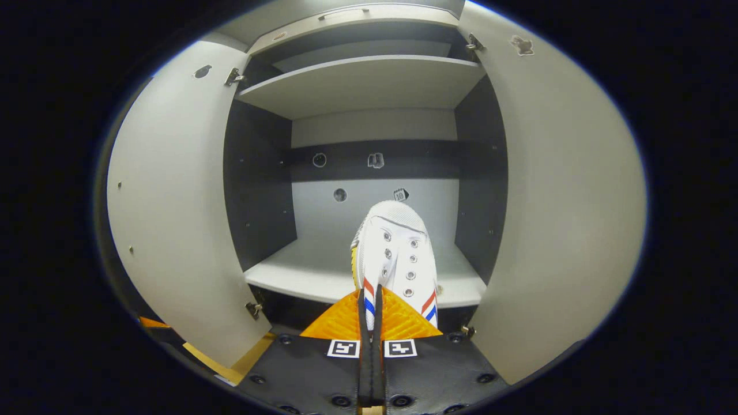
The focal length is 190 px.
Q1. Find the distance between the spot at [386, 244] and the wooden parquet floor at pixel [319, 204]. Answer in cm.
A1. No wooden parquet floor in this image

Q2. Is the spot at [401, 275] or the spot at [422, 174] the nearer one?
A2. The spot at [401, 275]

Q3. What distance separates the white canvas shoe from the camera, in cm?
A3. 16.7 cm

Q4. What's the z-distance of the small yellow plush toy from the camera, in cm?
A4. Not found

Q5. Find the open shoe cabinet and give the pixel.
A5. [369, 87]

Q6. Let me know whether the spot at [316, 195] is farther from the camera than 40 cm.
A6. Yes

